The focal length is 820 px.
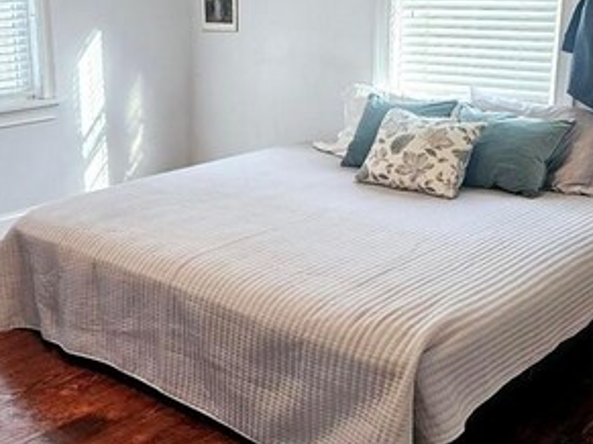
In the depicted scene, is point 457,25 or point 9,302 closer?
point 9,302

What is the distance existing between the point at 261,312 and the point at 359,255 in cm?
44

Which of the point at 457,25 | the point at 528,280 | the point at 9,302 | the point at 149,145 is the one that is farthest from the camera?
the point at 149,145

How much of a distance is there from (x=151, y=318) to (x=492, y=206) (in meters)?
1.36

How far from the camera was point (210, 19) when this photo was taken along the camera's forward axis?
4.90 m

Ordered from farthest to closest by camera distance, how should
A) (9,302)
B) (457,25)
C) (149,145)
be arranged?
(149,145) > (457,25) > (9,302)

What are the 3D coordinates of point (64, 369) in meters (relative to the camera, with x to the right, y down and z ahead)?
(-0.84, 0.53, 2.92)

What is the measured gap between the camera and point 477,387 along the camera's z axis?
2.27 metres

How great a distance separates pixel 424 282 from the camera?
244cm

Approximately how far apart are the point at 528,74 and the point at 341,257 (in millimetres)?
1644

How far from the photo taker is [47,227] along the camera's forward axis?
2.99 meters

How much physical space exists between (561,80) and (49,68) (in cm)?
252

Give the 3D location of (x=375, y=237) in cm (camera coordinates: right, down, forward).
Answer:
(26, 5, 283)

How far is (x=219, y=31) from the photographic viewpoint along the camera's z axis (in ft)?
16.0

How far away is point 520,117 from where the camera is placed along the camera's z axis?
3629 millimetres

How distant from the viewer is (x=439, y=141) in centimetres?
342

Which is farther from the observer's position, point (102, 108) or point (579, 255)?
point (102, 108)

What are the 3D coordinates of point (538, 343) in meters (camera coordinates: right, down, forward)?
(0.69, 0.35, 2.52)

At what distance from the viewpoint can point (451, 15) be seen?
3.94 m

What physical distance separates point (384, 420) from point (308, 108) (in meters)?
2.72

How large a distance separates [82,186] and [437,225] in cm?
240

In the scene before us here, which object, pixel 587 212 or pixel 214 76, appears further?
pixel 214 76

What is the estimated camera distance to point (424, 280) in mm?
2454
